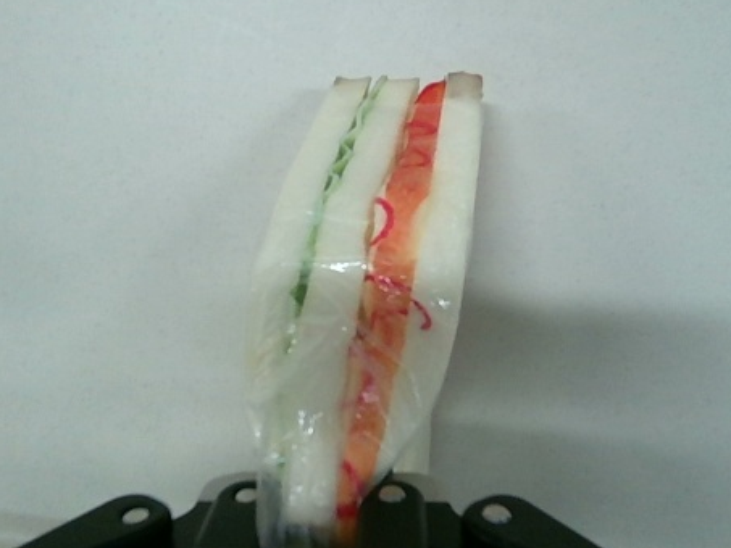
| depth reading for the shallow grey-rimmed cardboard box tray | not in this picture |
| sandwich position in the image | (373, 286) |
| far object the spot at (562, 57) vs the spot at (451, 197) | the spot at (562, 57) |
